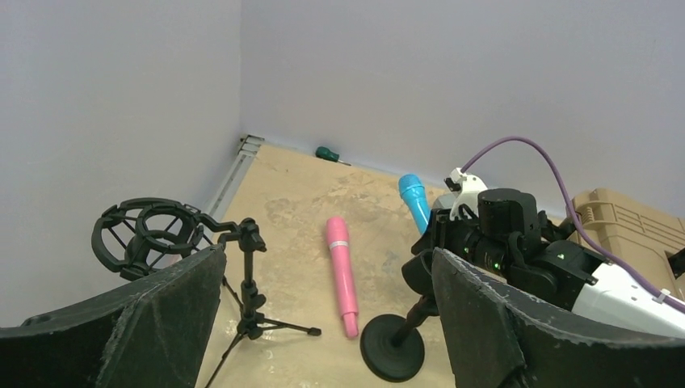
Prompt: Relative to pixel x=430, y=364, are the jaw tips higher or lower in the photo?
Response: Higher.

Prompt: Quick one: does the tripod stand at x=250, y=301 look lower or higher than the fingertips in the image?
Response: Lower.

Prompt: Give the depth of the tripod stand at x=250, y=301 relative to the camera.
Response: 43.3 cm.

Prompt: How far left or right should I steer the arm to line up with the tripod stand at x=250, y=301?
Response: 11.3 cm left.

